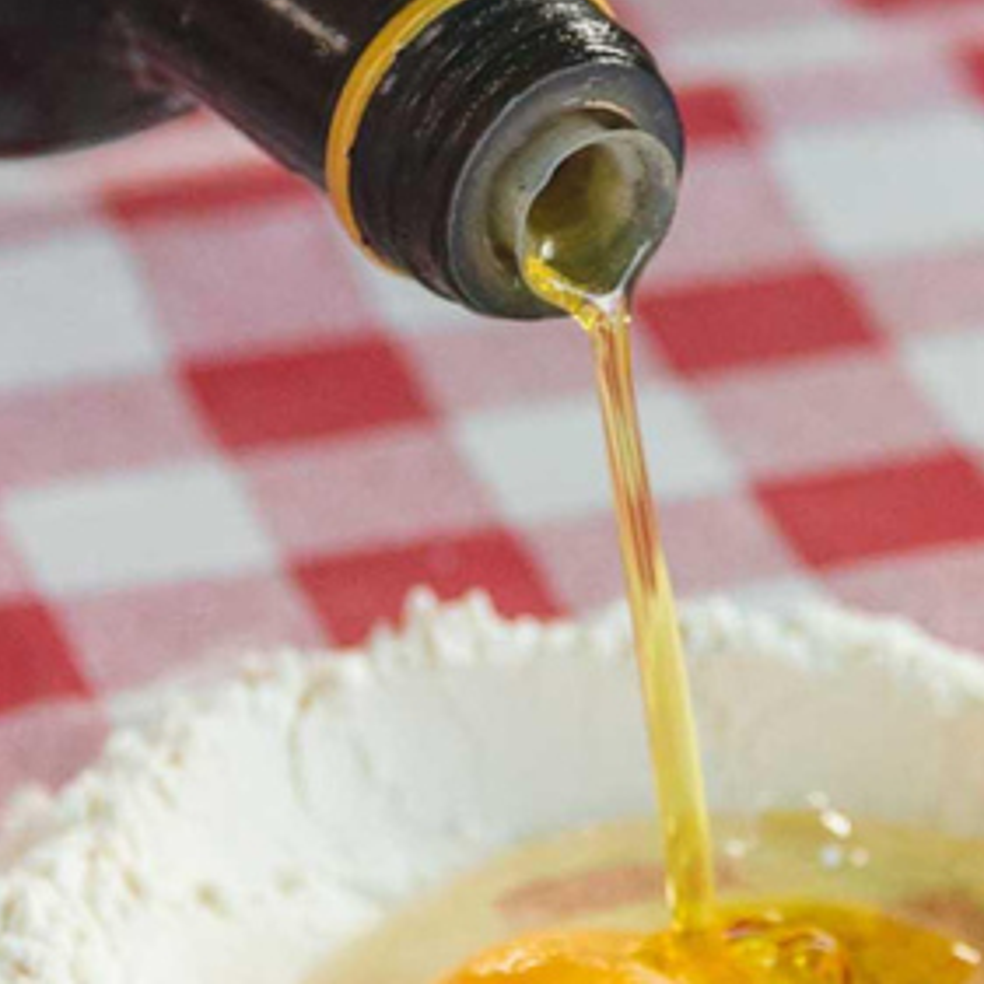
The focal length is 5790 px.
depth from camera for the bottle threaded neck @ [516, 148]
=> About 491 mm.
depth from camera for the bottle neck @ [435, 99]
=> About 487 mm.
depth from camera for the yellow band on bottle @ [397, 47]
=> About 491 mm.
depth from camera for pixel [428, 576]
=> About 599 mm.
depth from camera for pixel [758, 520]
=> About 605 mm.
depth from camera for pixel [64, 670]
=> About 587 mm.
